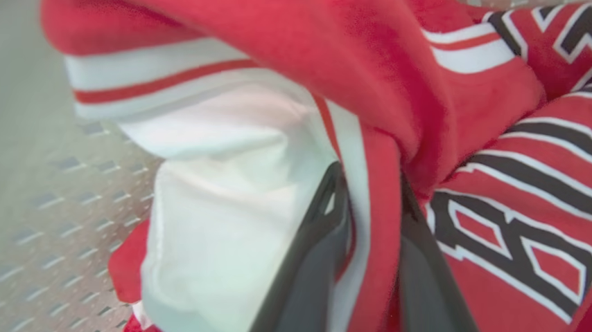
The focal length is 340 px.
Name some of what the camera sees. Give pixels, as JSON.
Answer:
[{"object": "clothing", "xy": [340, 19]}]

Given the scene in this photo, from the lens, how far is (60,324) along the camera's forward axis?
141mm

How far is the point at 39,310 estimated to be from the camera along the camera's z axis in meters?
0.13

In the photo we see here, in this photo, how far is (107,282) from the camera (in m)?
0.16

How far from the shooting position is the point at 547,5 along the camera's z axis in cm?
10.7

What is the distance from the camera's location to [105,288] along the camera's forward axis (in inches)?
6.24

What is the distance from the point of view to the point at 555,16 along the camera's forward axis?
0.335 feet

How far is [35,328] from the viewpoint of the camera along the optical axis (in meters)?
0.13

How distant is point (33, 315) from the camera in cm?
12.7
